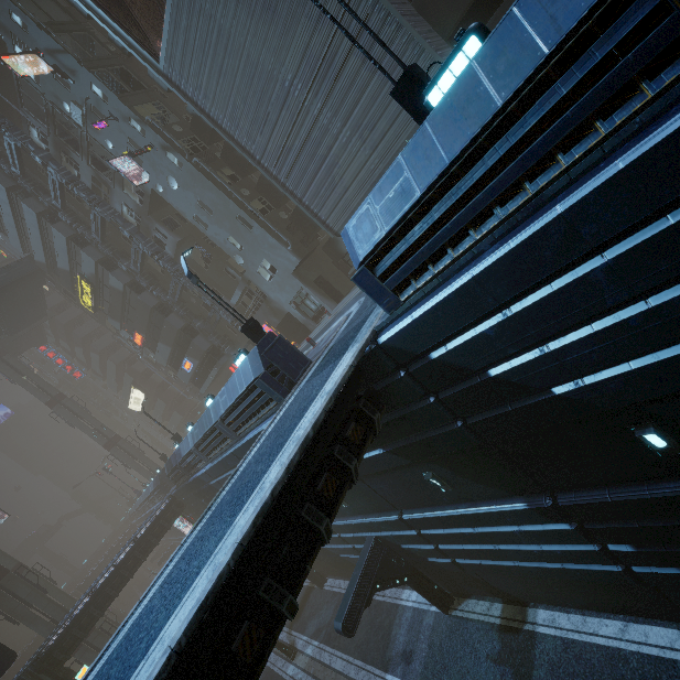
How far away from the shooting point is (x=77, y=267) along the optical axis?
111 feet

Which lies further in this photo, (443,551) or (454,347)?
(443,551)

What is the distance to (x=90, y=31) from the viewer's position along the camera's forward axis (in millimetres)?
26196

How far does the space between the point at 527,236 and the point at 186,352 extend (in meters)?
33.9

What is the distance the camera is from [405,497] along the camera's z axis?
12361 millimetres

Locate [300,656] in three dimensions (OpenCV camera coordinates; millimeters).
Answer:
(-2442, 19443, 21587)

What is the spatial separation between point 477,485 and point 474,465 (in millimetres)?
956

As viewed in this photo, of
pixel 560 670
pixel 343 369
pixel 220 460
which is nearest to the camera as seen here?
pixel 343 369

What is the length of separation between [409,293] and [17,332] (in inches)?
2135

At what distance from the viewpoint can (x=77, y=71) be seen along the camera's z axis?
22.6 m

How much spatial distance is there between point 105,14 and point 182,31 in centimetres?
489

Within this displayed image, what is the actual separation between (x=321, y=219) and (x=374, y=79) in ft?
23.0

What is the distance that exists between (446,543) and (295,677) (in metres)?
16.1

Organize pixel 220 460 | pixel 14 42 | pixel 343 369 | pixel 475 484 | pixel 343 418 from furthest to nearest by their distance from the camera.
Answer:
1. pixel 14 42
2. pixel 220 460
3. pixel 475 484
4. pixel 343 418
5. pixel 343 369

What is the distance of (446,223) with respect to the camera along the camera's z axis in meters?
6.17

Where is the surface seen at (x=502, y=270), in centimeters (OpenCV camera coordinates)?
(255, -109, 555)

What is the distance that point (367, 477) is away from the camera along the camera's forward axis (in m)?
12.7

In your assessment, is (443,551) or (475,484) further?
(443,551)

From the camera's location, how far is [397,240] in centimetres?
675

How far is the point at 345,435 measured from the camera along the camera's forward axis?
308 inches

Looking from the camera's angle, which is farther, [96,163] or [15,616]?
[15,616]

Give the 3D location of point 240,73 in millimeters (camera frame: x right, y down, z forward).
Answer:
(-4648, -12485, 16599)

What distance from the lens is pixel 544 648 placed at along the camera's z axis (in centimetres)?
1192
